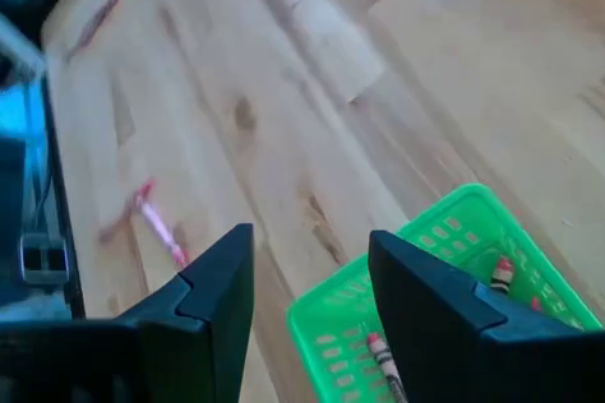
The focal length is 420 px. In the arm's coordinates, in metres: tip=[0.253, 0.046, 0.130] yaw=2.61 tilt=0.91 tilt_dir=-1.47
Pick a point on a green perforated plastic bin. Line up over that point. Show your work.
Green perforated plastic bin: at (467, 230)
Spot straight below the gripper: (468, 280)
Gap right in the picture ≈ 0.010 m
Gap up in the picture ≈ 0.021 m
Picture right, in the arm's axes = (cos(yaw), sin(yaw)) = (cos(2.61), sin(2.61)) = (-0.862, 0.507)
Picture up, in the arm's axes = (-sin(yaw), cos(yaw)) = (-0.507, -0.862)
Move = gap right * picture right + gap up * picture up = 0.010 * (-0.862, 0.507) + 0.021 * (-0.507, -0.862) = (-0.019, -0.013) m
New position = tip + move = (0.253, 0.046) + (-0.019, -0.013) = (0.234, 0.033) m
Distance to move = sqrt((-0.019)^2 + (-0.013)^2) = 0.023 m
Lined up already (within 0.02 m)? 0.023 >= 0.02, so no
